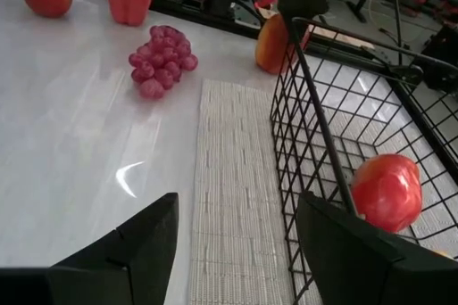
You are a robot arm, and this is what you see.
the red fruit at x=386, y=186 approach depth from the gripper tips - 145 millimeters
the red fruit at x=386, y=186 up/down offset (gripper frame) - down by 60 millimeters
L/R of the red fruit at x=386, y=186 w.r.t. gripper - right
